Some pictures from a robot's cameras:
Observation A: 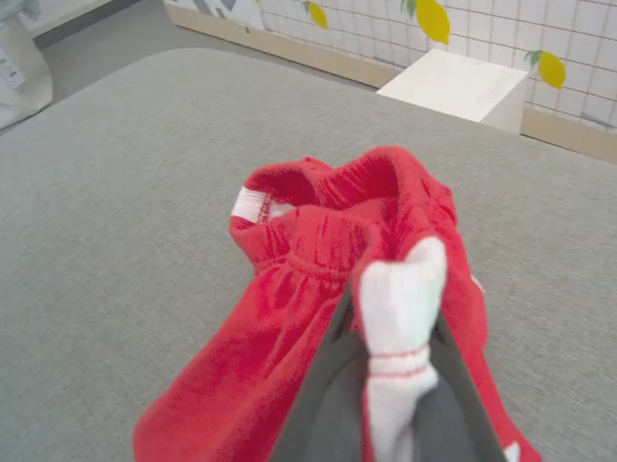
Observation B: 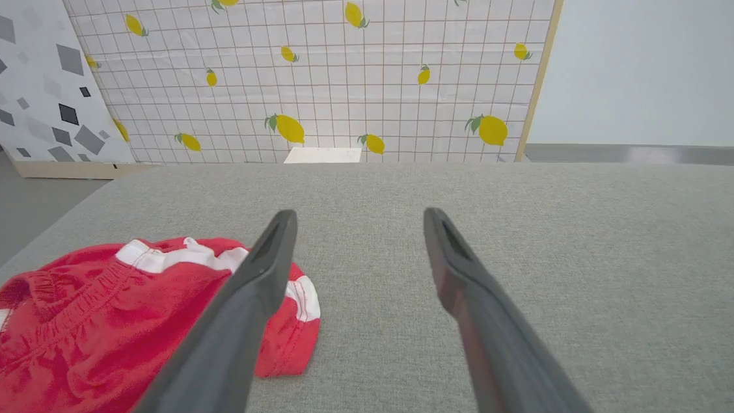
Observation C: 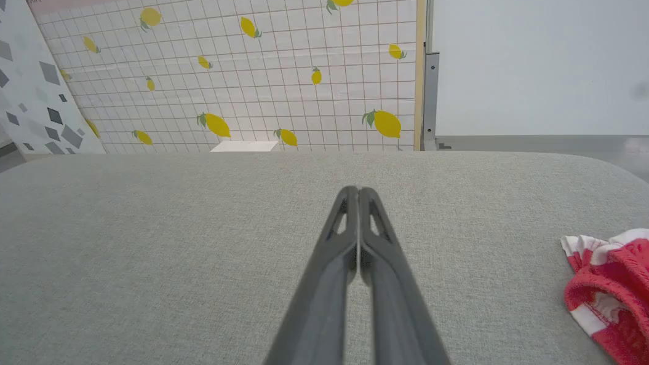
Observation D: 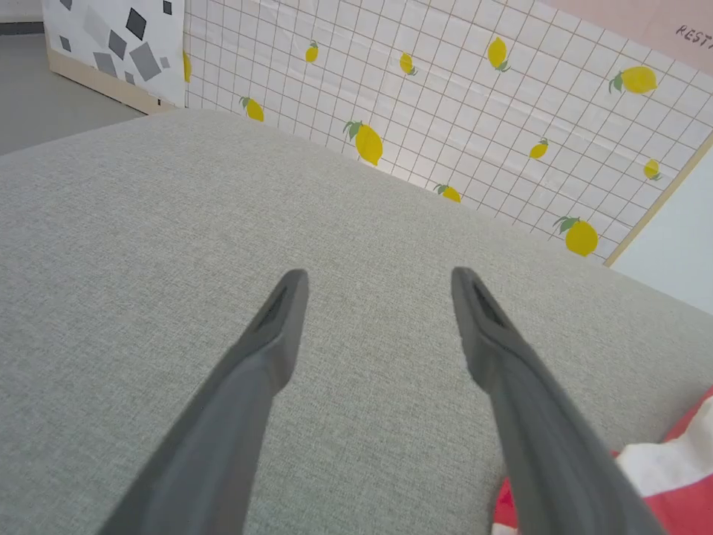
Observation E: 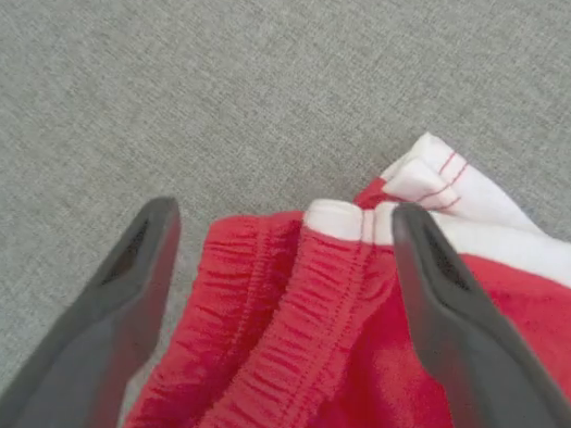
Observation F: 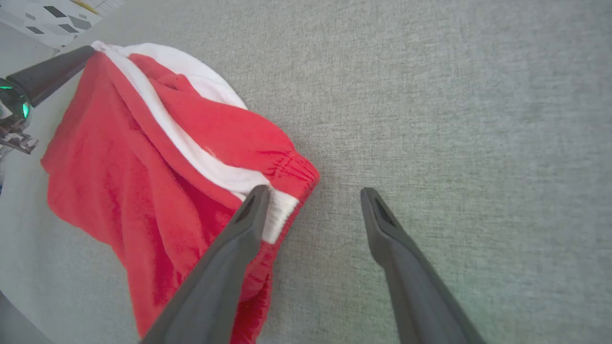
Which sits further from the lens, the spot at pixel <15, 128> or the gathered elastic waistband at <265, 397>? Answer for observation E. spot at pixel <15, 128>
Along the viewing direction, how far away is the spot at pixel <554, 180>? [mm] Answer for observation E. 167
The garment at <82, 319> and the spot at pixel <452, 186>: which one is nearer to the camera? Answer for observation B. garment at <82, 319>
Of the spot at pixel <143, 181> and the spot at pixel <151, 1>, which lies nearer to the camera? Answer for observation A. spot at pixel <143, 181>
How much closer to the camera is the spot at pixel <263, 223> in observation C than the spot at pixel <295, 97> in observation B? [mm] 514
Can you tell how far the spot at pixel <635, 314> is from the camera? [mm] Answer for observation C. 159
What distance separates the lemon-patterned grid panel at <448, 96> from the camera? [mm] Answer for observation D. 766
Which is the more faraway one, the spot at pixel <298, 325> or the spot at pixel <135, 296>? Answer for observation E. spot at pixel <298, 325>
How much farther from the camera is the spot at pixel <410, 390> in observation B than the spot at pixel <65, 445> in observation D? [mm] 54
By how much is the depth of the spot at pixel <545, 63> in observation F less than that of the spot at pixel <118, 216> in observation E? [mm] 88
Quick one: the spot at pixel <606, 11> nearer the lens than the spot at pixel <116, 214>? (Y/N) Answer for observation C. N
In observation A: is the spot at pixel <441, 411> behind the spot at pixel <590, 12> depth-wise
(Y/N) N
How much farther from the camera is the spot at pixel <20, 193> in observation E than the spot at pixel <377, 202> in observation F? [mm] 94
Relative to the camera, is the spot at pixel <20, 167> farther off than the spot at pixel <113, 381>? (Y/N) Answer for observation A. Y
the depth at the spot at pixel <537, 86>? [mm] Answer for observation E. 173
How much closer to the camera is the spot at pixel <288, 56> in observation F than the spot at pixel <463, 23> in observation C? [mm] 629
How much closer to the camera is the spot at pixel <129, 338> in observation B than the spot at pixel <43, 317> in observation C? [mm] 88
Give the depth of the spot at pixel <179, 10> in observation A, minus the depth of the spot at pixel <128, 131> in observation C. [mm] 292
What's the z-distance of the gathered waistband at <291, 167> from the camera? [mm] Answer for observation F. 120
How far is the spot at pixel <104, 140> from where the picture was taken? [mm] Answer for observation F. 194
